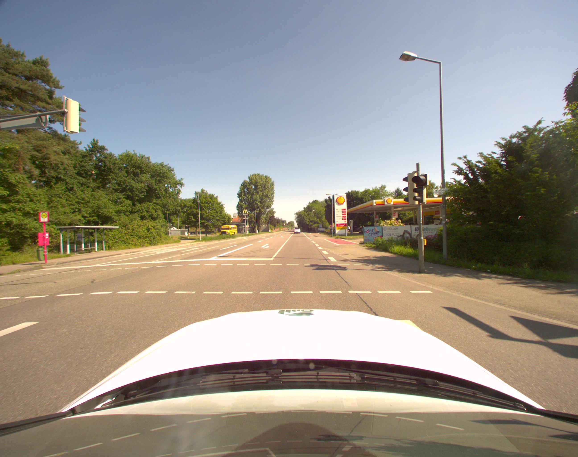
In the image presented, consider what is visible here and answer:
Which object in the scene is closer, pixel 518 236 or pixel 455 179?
pixel 518 236

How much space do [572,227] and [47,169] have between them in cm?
4471

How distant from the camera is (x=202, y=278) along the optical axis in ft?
21.7

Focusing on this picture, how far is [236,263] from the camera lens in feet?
31.4

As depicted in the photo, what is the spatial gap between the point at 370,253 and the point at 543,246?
6558 millimetres

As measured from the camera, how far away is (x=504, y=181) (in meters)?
7.82

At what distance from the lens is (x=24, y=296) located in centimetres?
542

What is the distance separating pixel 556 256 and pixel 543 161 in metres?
3.02

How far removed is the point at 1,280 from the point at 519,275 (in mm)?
18546

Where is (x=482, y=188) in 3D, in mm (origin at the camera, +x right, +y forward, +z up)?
(7378, 8407, 1477)

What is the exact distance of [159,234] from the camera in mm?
27597

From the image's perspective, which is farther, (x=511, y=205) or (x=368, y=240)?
(x=368, y=240)

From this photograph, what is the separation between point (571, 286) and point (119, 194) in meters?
39.3

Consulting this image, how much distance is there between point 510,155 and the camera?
8.03m

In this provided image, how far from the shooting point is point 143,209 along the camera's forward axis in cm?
3220

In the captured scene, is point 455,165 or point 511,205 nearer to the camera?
point 511,205

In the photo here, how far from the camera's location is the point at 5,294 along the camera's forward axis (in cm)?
575

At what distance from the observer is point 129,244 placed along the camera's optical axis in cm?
2391

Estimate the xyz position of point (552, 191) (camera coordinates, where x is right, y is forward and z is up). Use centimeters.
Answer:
(764, 638, 104)

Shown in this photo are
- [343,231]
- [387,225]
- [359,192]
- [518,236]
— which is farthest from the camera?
[359,192]

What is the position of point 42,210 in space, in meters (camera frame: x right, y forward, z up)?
(-18.09, 15.64, 1.16)

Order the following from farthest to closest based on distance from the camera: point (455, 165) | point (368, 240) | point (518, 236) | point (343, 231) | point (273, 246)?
point (343, 231)
point (368, 240)
point (273, 246)
point (455, 165)
point (518, 236)

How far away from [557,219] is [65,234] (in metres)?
32.6
